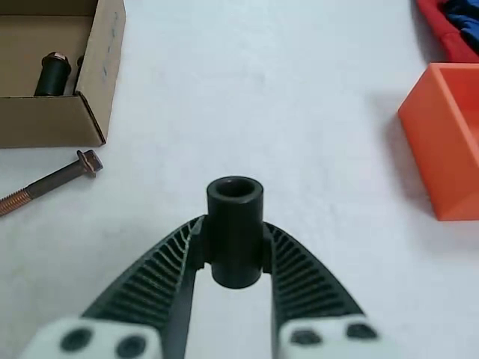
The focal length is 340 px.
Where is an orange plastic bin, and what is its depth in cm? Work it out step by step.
Position in the image: (441, 142)
Opposite edges: (438, 63), (438, 220)
Size in the image = 220 - 63 = 157 px
Actual size: about 11.3 cm
Distance = focal length * actual size / size in the image = 340 * 11.3 / 157 = 24.5 cm
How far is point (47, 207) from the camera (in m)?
0.221
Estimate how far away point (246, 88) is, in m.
0.288
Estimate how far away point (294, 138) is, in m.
0.264
